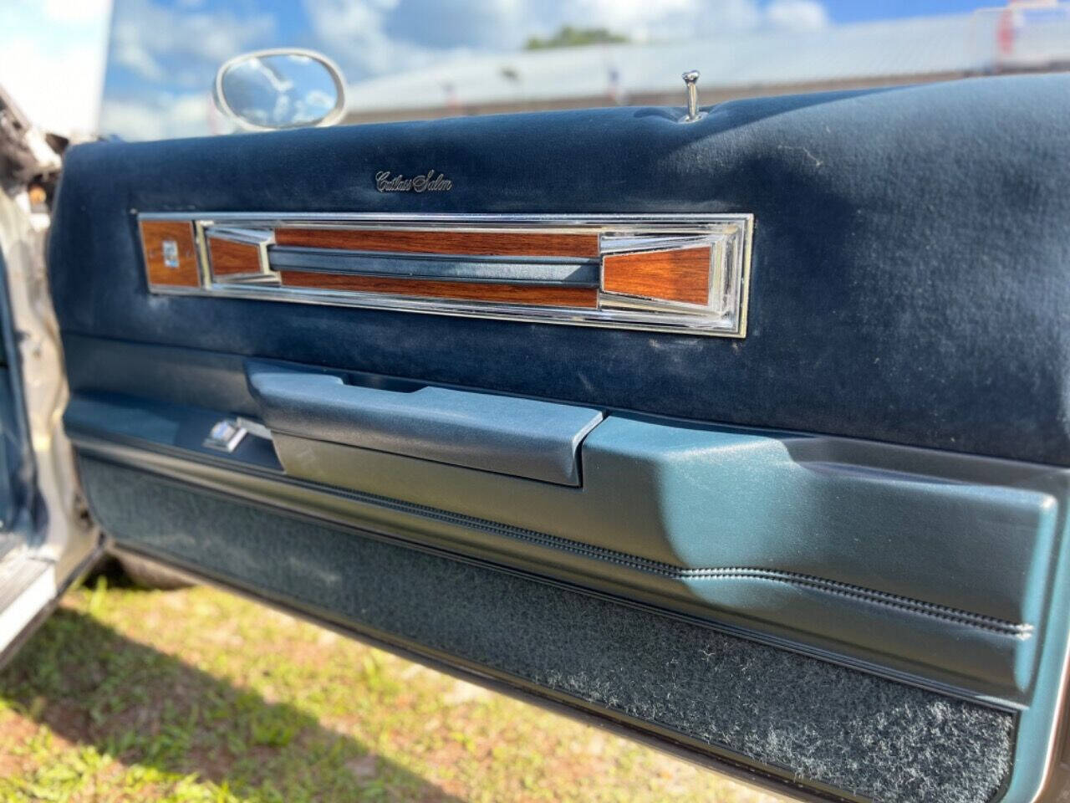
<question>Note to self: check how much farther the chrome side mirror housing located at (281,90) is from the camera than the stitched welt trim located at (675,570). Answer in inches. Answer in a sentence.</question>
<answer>My estimate is 17.3 inches.</answer>
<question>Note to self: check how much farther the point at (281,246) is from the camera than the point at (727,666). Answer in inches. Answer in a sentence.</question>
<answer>My estimate is 6.9 inches.</answer>
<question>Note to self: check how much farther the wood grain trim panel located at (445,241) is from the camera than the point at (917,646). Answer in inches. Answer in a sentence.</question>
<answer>My estimate is 6.6 inches.</answer>
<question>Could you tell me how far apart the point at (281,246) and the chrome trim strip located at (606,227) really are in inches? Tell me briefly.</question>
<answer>roughly 14.6 inches</answer>
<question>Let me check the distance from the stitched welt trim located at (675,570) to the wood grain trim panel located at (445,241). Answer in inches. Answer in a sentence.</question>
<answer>I get 14.8 inches.</answer>
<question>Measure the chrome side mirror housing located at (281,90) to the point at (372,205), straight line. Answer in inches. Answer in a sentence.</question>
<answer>They're about 15.2 inches apart.</answer>
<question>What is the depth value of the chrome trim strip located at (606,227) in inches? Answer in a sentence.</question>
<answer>It's about 45.1 inches away.</answer>
